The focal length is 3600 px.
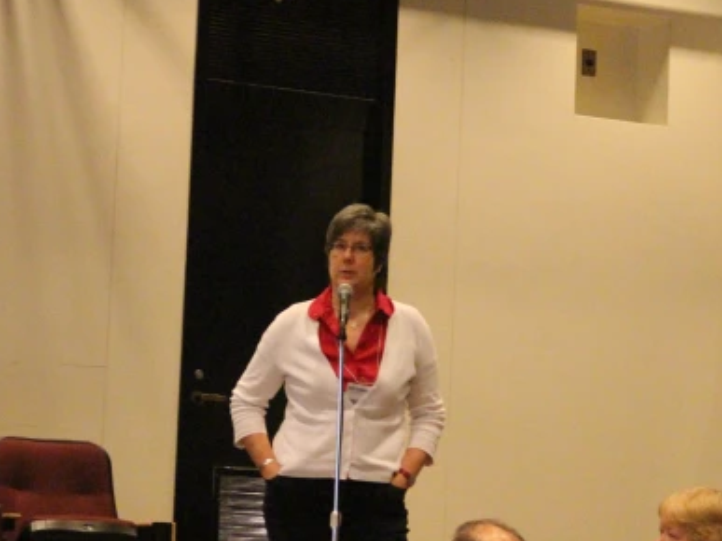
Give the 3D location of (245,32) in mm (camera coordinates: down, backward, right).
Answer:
(-986, -14920, -479)

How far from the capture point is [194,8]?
14666 millimetres

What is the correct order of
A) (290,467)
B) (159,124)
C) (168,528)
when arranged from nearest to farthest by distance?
(290,467)
(168,528)
(159,124)

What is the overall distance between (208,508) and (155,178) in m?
1.35

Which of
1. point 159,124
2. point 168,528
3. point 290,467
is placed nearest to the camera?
point 290,467

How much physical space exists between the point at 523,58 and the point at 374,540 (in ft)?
22.1

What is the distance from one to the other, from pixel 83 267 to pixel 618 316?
2.74 meters

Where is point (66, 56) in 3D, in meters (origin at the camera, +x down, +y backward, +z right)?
(-0.85, -14.26, -1.17)

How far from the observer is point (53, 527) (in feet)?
37.6

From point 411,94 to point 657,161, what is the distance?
1370 millimetres

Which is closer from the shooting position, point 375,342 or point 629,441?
point 375,342

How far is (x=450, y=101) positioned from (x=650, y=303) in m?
1.35

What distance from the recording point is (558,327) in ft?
51.1

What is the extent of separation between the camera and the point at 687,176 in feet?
52.9

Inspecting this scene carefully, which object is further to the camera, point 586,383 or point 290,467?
point 586,383

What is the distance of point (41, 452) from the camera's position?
503 inches

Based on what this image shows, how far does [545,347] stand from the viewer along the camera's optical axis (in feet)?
51.0

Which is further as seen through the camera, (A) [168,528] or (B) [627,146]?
(B) [627,146]

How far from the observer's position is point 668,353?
15.9 meters

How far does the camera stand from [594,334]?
1569cm

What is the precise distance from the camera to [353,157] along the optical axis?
15261 mm

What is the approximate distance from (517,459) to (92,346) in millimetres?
2169

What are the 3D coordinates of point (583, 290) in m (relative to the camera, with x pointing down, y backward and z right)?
(0.09, -15.69, 0.97)
